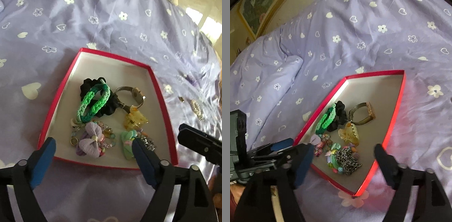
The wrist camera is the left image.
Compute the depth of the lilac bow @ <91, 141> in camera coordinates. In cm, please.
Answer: 13.8 cm
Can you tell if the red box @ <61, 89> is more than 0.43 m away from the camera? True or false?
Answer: false
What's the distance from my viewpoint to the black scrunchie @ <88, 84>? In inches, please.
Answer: 8.3 in
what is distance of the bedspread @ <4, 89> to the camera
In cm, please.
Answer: 14.4 cm
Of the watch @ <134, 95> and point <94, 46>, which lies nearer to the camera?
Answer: the watch @ <134, 95>
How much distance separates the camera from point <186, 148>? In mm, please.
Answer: 218 mm
